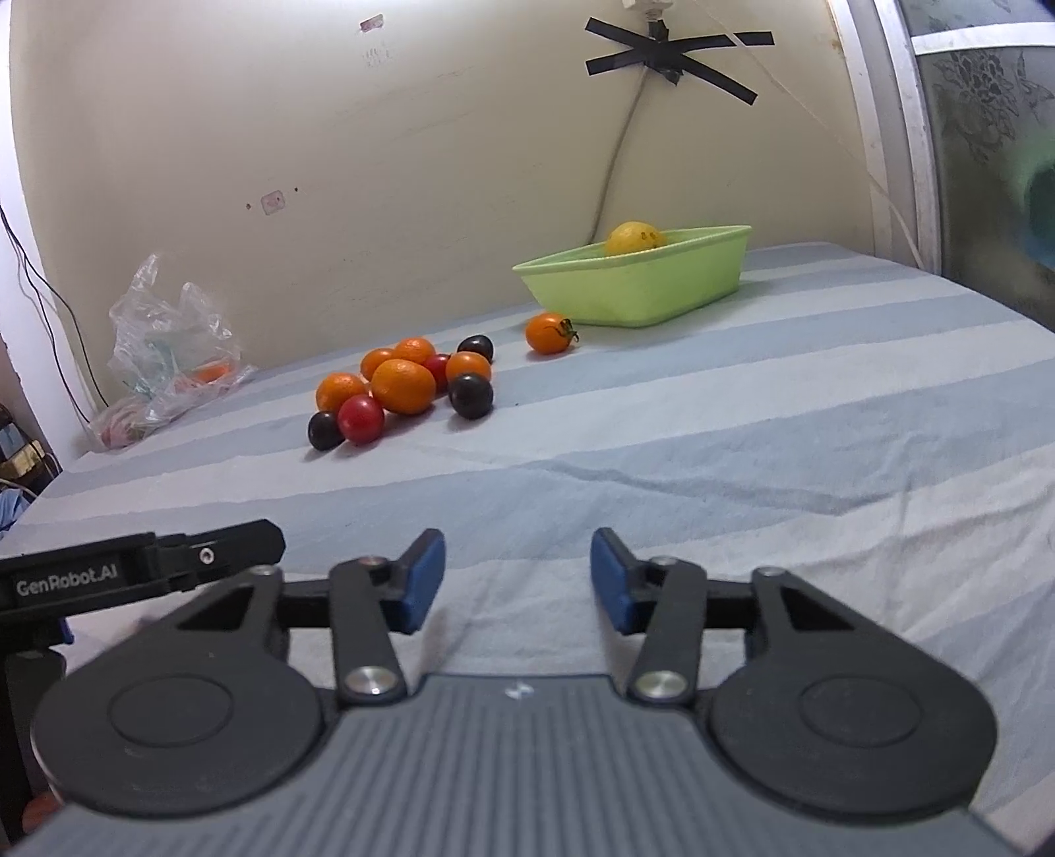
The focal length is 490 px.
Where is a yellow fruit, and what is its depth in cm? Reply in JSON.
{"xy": [632, 236], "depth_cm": 42.0}
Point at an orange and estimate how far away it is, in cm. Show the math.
Position in the image: (401, 385)
Edges: (372, 376), (433, 397)
Size in the image = sqrt((433 - 372)**2 + (397 - 376)**2) = 65 px
True size ~ 4.0 cm
Depth = focal length * true size / size in the image = 490 * 4.0 / 65 = 30.2 cm
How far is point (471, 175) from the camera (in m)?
0.497
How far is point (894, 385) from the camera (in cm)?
18.8
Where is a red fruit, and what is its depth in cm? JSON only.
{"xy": [361, 418], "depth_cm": 27.7}
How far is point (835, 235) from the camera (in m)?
0.482
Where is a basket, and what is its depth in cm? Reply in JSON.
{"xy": [632, 290], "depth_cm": 32.3}
